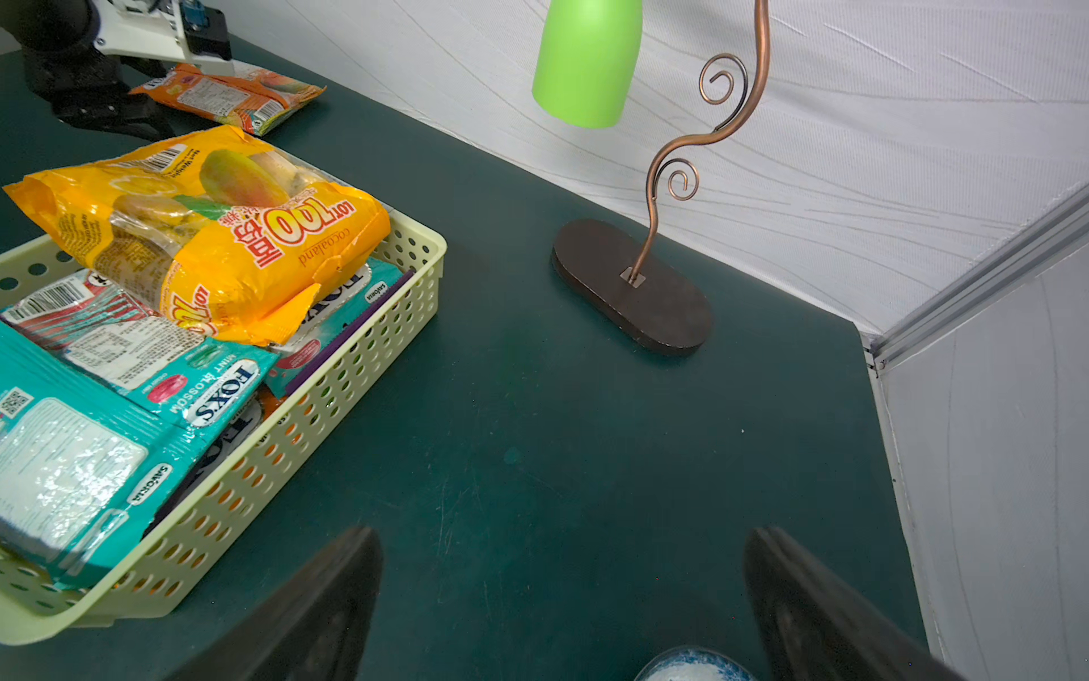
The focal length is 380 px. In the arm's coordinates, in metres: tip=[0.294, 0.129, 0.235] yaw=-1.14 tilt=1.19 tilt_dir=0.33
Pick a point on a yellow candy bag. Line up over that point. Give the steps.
Yellow candy bag: pixel (236, 236)
Spot straight below the gripper: (479, 633)
Gap right in the picture ~ -0.191 m
Gap up in the picture ~ 0.175 m
Picture right, in the arm's axes = (cos(yaw), sin(yaw)) = (cos(-1.14), sin(-1.14)) = (0.418, -0.909)
Picture up, in the arm's axes = (-sin(yaw), cos(yaw)) = (0.909, 0.418)
Move = gap right * picture right + gap up * picture up = -0.191 * (0.418, -0.909) + 0.175 * (0.909, 0.418) = (0.079, 0.247) m
Goal = tip + move = (0.294, 0.129) + (0.079, 0.247) = (0.373, 0.376) m
Distance to move = sqrt(0.079**2 + 0.247**2) = 0.259 m
Lined up before the move (within 0.02 m)? 0.259 >= 0.02, so no
